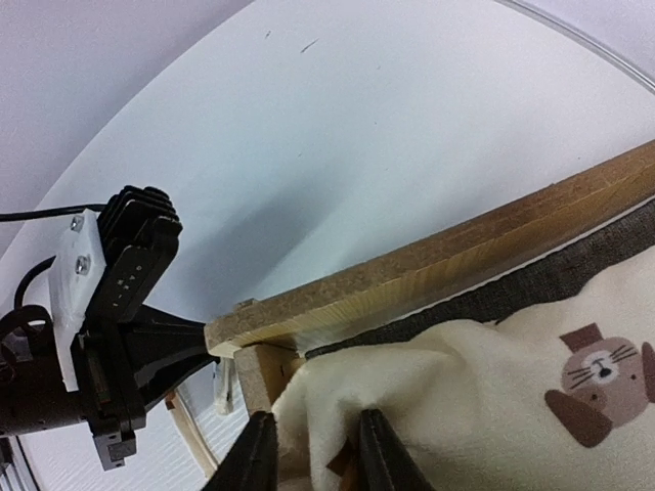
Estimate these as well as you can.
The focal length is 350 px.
Depth of pixel (244,284) from the viewer? Reply in plain English. 24.0 centimeters, roughly.
Depth of the grainy rail at (461,256) from the viewer? Reply in plain English. 10.8 centimeters, roughly.
Depth of pixel (436,100) from the viewer? Reply in plain English. 25.5 centimeters, roughly.
Depth of pixel (584,237) from the viewer? Reply in plain English. 16.2 centimeters, roughly.
Depth of pixel (209,42) from the viewer? Reply in plain English. 36.6 centimeters, roughly.
